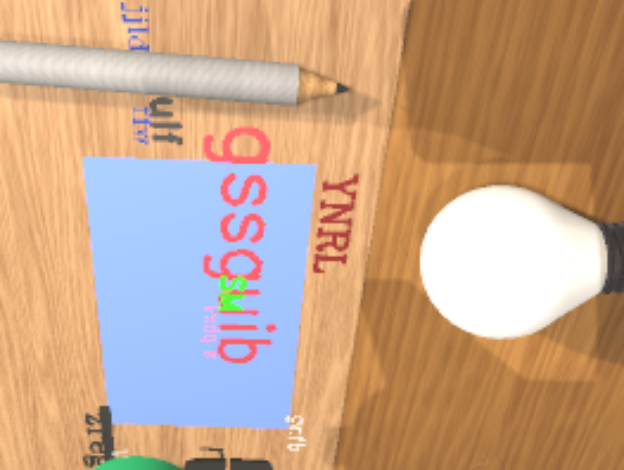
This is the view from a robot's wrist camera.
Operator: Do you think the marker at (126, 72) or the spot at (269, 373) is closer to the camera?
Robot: the marker at (126, 72)
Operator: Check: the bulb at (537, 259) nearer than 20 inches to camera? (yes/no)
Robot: yes
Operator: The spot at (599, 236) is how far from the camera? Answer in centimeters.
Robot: 26.5 centimeters
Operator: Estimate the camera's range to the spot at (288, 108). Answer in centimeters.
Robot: 26.3 centimeters
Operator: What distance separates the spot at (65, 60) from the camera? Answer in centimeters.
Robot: 23.5 centimeters
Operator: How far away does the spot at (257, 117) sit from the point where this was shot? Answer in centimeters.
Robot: 26.4 centimeters
